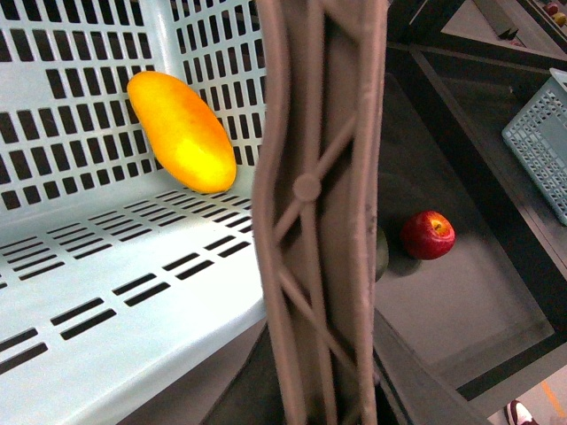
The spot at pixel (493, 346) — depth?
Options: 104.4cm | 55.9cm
55.9cm
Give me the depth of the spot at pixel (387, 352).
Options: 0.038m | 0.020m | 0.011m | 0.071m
0.071m
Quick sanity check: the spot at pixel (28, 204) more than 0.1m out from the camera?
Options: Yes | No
Yes
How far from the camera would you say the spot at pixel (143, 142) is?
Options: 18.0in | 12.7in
12.7in
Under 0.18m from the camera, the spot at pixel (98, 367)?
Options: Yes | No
Yes
